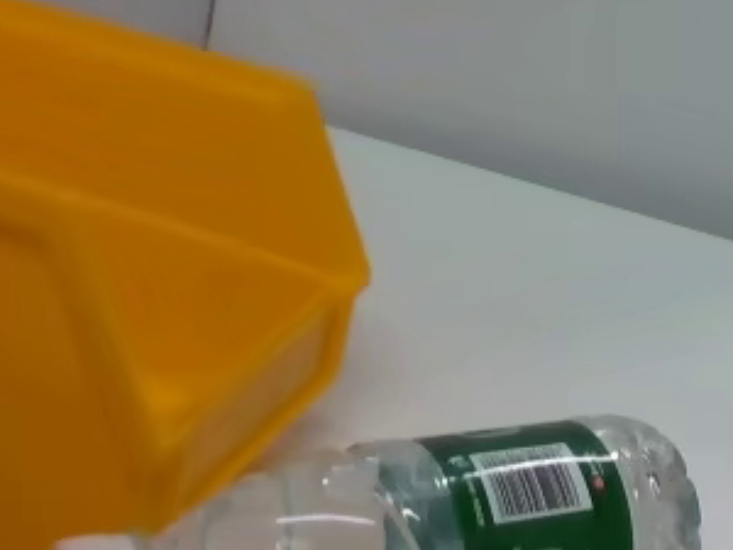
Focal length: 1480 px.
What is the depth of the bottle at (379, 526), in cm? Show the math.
True size ~ 14.9 cm
Edge pixels: (174, 526), (697, 526)
Apparent size = 697 - 174 = 523 px
Distance = focal length * true size / apparent size = 1480 * 14.9 / 523 = 42.2 cm
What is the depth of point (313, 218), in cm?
50.2
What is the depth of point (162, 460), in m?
0.38
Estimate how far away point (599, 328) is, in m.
0.65
